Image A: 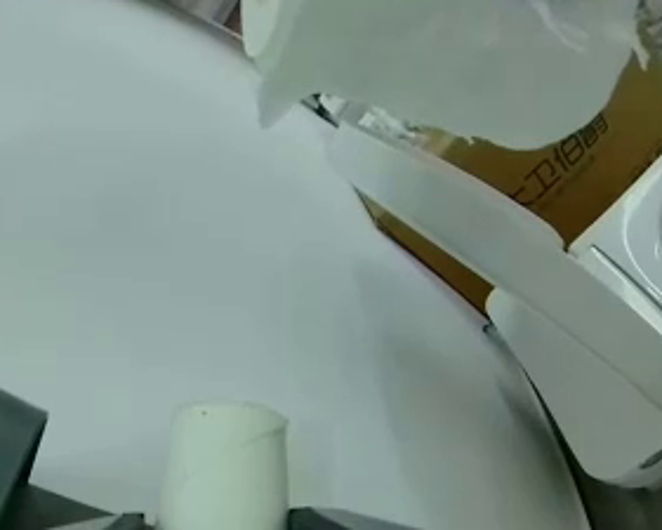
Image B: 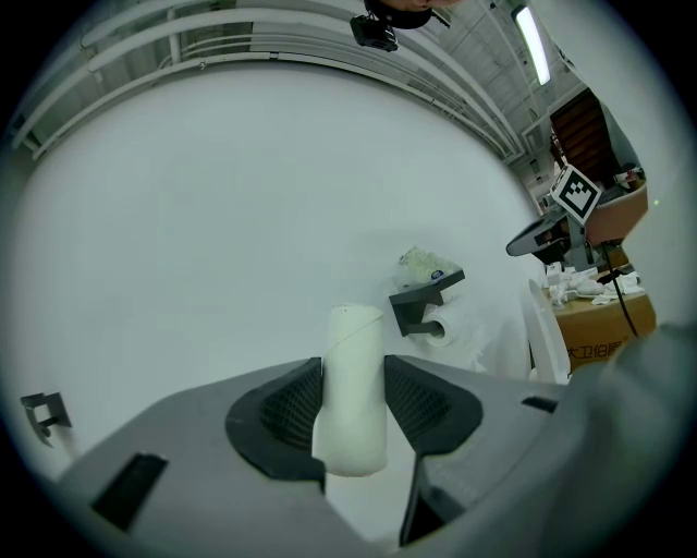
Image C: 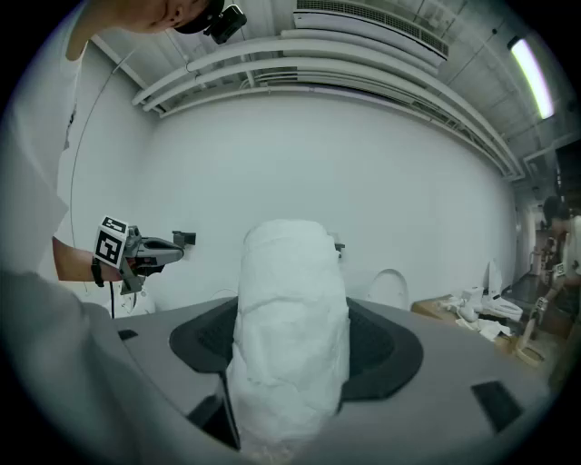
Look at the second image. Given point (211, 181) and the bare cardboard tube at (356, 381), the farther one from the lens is point (211, 181).
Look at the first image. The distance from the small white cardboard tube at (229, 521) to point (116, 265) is 226 mm.
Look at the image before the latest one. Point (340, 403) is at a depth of 96 mm.
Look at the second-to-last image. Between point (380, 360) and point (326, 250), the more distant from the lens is point (326, 250).
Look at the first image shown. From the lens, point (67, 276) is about 198 mm away.
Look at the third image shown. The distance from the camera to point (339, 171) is 958 mm.
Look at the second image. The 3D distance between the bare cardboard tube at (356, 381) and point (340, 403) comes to 20 mm.
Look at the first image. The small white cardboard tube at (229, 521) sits 77 mm from the camera.
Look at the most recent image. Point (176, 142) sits 1084 mm from the camera.
